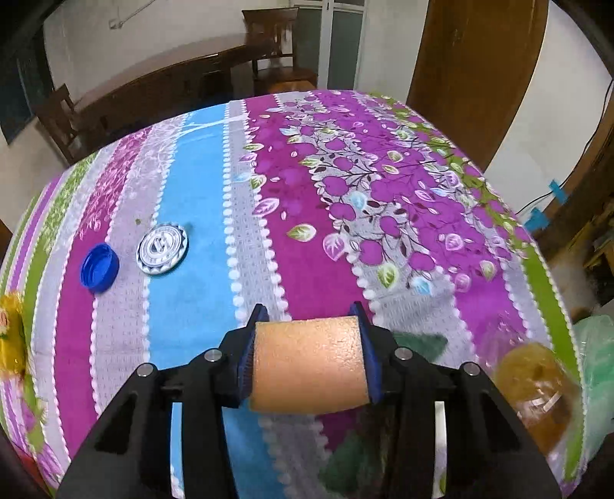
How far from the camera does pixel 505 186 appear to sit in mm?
952

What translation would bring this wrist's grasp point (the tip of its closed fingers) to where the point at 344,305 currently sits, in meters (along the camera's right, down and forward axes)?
(0.020, -0.006, 0.001)

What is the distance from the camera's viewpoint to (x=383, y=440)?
0.290ft

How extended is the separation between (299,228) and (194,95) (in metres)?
0.98

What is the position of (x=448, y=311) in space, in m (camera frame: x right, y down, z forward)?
(0.090, 0.036, 0.129)

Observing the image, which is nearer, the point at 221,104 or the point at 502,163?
the point at 221,104

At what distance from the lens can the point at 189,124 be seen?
0.25 m

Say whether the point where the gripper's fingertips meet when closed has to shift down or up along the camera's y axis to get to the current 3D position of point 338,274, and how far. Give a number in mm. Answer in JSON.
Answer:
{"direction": "up", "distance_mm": 23}

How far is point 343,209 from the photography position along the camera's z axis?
0.558ft

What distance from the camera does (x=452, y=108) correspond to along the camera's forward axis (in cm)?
129.6

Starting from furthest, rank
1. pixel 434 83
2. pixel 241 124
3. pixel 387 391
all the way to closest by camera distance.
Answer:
pixel 434 83 > pixel 241 124 > pixel 387 391

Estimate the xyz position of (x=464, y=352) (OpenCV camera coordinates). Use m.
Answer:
(0.097, 0.061, 0.114)

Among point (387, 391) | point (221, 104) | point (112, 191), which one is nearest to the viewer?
point (387, 391)

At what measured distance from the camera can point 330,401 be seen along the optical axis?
7.7 cm

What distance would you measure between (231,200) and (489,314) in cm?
21.1

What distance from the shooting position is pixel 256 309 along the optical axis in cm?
11.5

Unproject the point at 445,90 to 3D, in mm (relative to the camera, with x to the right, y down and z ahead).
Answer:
(1062, -1276, 1267)

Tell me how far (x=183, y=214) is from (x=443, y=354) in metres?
0.21

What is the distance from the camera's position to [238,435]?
9.0 cm

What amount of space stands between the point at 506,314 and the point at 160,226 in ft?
0.89

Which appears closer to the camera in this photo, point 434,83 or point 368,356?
point 368,356

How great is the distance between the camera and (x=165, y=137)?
0.23m

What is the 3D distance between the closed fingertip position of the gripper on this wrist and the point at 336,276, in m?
0.03

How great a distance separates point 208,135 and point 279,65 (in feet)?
6.13

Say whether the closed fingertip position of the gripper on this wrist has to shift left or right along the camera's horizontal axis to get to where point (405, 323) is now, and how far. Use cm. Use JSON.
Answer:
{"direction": "right", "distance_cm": 5.6}

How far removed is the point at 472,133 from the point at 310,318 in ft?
6.03
